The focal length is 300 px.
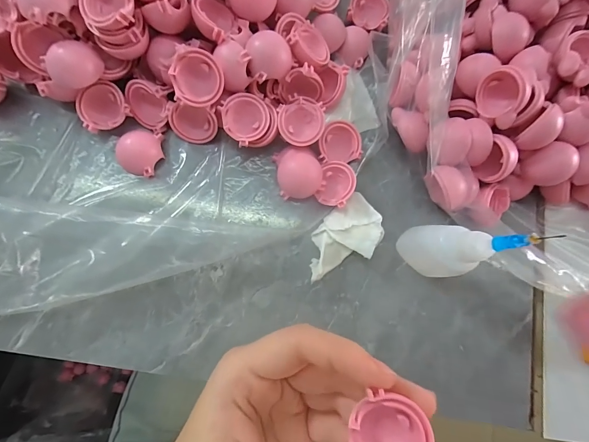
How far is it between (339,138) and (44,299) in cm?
20.0

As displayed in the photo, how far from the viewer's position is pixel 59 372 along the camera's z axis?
2.610ft

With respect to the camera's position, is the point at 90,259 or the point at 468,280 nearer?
the point at 90,259

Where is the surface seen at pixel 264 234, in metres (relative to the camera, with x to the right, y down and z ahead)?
(-0.020, 0.009, 0.203)

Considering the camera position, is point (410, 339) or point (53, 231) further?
point (410, 339)

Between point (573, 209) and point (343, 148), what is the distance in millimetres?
180

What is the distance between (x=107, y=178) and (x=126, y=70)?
0.228ft

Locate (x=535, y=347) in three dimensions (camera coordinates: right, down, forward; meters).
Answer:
(0.170, 0.090, 0.215)

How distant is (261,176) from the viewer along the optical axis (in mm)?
208

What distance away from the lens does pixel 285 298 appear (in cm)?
19.7

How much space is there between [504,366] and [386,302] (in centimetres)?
9.1

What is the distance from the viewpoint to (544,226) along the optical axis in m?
0.226

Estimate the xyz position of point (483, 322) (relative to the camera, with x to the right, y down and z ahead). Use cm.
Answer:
(13.0, 6.9, 20.9)

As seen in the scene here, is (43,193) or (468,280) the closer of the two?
(43,193)

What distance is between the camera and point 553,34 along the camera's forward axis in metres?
0.197

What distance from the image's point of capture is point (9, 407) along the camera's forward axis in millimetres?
723

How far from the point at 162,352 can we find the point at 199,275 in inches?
1.99

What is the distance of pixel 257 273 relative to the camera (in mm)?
199

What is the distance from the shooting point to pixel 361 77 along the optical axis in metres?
0.225

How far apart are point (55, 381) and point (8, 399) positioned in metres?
0.090

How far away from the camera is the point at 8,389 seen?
2.333ft
